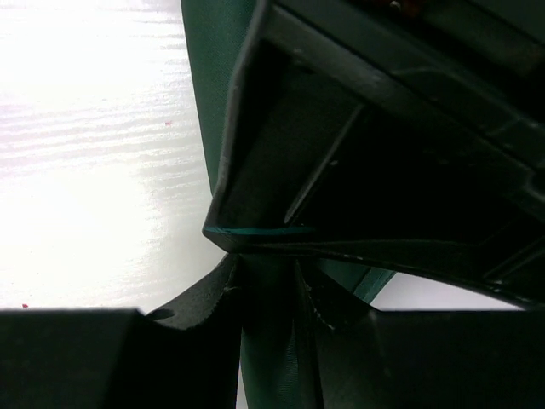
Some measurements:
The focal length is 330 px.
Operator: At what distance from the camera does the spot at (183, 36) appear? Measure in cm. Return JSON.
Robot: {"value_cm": 13.3}
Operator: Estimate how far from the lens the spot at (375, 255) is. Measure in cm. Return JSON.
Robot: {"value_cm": 8.2}
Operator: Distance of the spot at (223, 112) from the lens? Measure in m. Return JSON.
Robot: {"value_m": 0.120}
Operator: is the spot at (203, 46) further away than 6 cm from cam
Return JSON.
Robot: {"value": true}
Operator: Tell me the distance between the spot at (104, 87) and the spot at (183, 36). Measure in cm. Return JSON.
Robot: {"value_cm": 3.7}
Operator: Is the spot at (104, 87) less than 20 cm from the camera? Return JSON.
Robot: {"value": true}
